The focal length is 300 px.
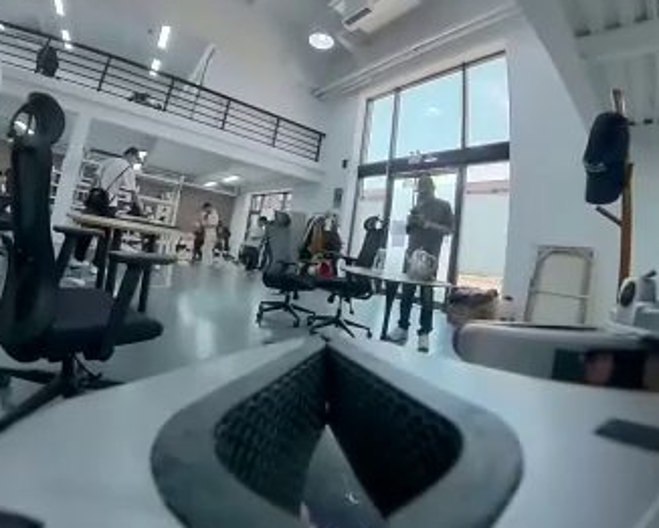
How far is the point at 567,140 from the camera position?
3213mm

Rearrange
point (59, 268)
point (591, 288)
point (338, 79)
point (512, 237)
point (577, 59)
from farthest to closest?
1. point (338, 79)
2. point (512, 237)
3. point (591, 288)
4. point (577, 59)
5. point (59, 268)

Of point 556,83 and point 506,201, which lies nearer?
point 556,83

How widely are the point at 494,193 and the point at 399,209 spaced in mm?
1920

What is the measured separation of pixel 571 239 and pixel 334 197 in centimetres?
481.4

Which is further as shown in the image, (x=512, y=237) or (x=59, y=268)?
(x=512, y=237)

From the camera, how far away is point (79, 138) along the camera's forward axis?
411.3cm

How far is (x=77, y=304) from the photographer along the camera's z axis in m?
1.016

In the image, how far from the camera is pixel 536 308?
3.570 meters

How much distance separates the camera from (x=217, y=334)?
8.373ft

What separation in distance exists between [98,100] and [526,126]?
711.9 cm

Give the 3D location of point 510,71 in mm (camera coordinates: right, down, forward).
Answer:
(2904, -2850, 3720)

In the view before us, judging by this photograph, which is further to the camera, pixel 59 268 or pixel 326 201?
pixel 326 201

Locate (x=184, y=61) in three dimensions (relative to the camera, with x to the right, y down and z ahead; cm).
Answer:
(-377.8, -499.3, 617.6)

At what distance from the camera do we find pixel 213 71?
5710 mm

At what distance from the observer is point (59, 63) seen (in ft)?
13.033

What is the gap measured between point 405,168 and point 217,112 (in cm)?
421.7

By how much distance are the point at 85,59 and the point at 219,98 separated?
2987 millimetres

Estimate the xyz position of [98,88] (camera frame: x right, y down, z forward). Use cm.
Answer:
(-445.3, -307.4, 425.8)

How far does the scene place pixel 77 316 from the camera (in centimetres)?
91.7

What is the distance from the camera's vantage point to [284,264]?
3.209 m

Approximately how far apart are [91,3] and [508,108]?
861.1cm

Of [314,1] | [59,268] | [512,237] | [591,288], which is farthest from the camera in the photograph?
[314,1]
